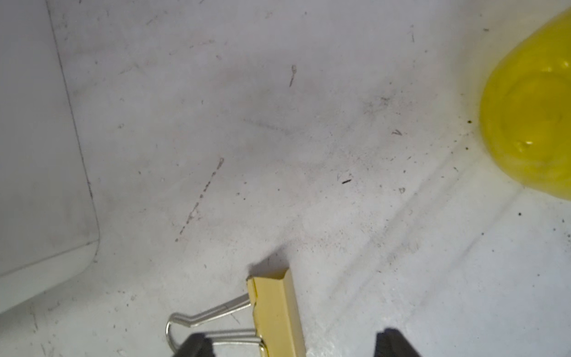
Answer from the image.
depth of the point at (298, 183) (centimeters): 18.4
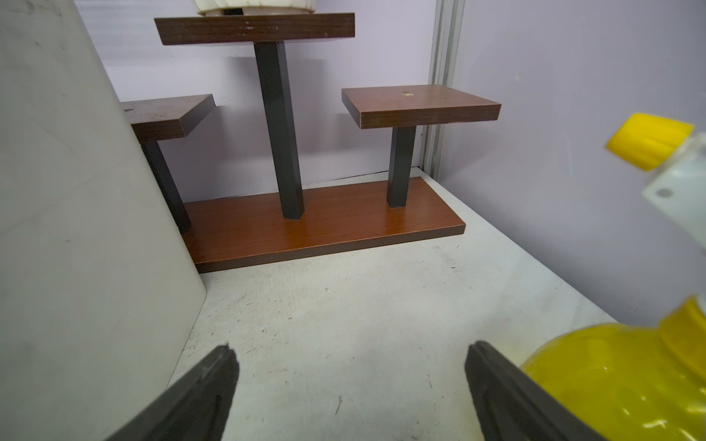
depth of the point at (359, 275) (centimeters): 29.4
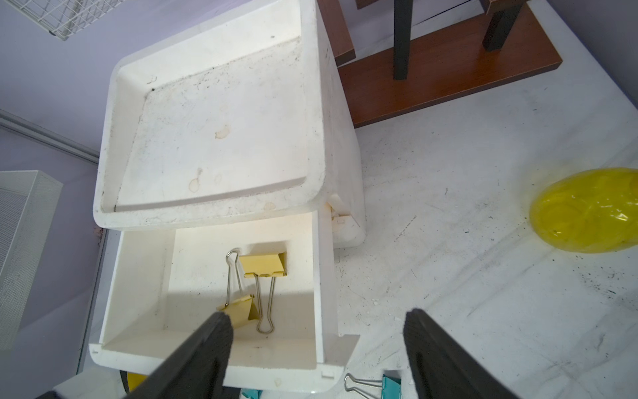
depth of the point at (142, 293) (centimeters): 26.6
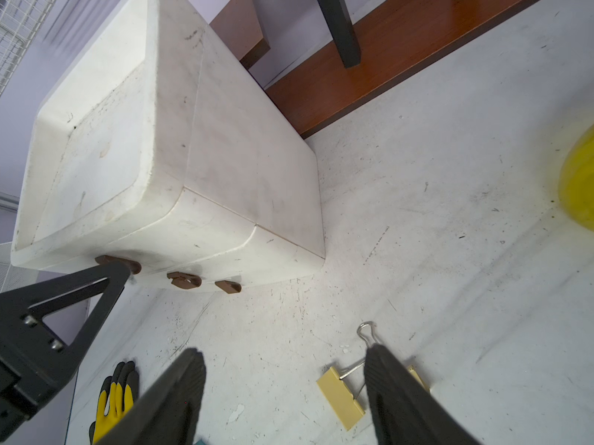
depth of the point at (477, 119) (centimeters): 30.8
